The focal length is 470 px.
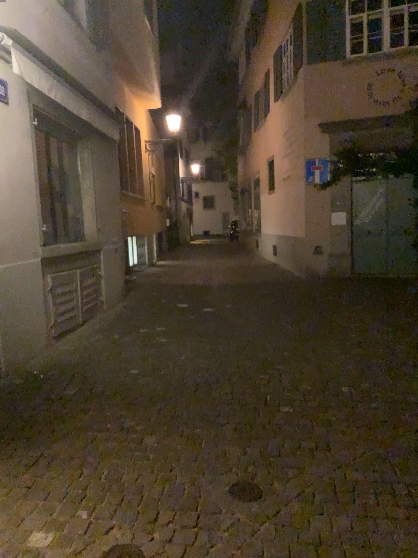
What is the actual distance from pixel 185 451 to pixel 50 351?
2568mm

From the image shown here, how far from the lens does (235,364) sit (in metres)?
4.62

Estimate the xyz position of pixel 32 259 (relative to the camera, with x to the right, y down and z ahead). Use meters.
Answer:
(-1.76, -0.14, 4.68)

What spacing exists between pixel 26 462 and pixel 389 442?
2300mm

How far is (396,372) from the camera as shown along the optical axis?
14.1 ft

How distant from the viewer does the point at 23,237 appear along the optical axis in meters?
4.62

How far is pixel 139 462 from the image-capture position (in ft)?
9.14

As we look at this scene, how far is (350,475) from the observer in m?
2.69

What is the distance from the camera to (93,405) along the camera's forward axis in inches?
141

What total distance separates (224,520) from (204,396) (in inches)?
60.1

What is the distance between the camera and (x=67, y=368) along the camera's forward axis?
14.5ft

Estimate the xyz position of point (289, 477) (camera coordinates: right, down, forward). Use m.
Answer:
(0.47, 1.17, 2.67)

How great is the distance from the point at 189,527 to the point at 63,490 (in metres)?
0.73

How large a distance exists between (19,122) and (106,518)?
12.6 ft

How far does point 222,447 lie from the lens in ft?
9.80

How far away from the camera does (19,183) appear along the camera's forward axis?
4590 mm

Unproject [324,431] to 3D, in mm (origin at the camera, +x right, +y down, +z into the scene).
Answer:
(804, 1096, 3223)
